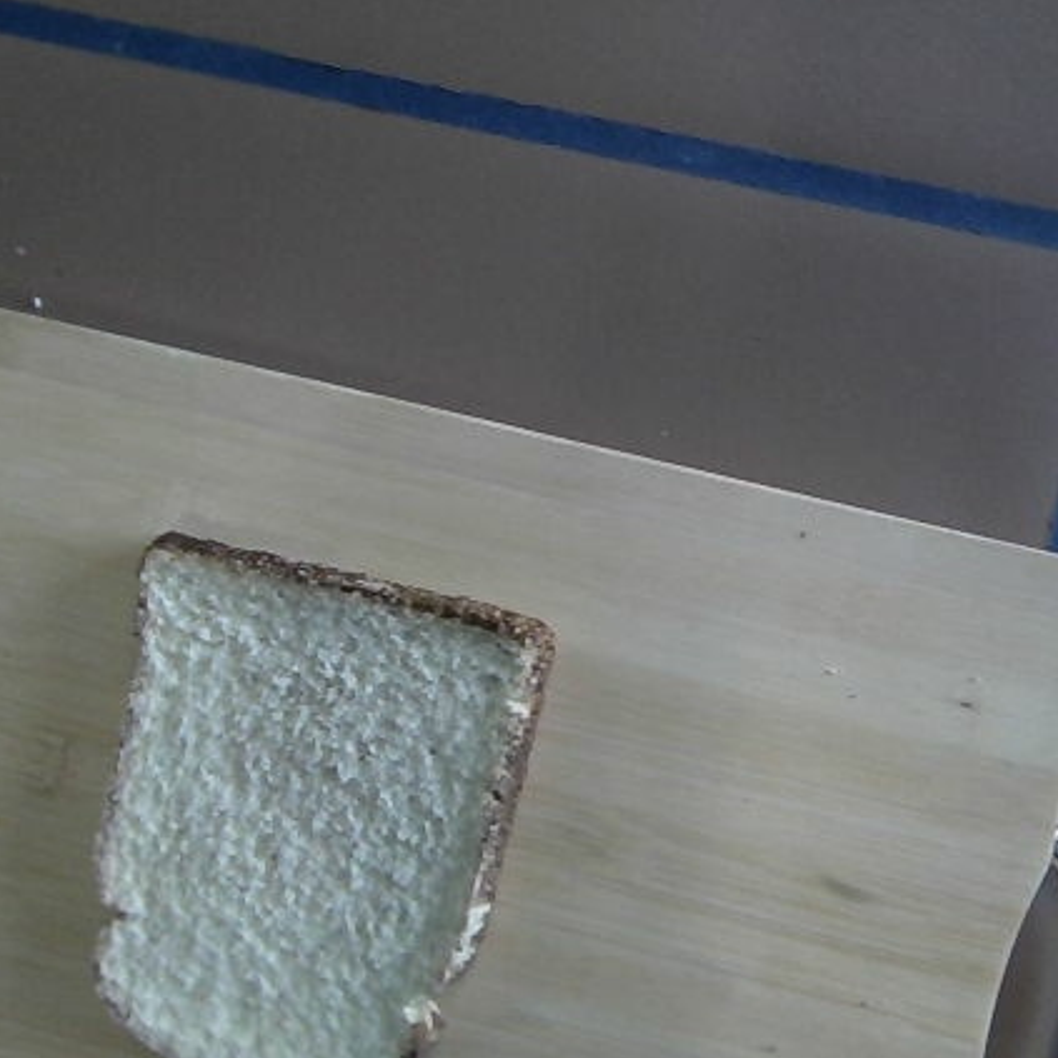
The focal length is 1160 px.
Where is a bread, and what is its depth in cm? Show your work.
Location: (331, 724)
Edge pixels: (114, 786), (496, 875)
Span in the image = √((496 - 114)² + (875 - 786)²) = 392 px
True span ≈ 10.9 cm
Distance = focal length · true span / span in the image = 1160 · 10.9 / 392 = 32.3 cm
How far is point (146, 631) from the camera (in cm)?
31.6
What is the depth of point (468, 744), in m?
0.31
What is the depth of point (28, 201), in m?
0.34
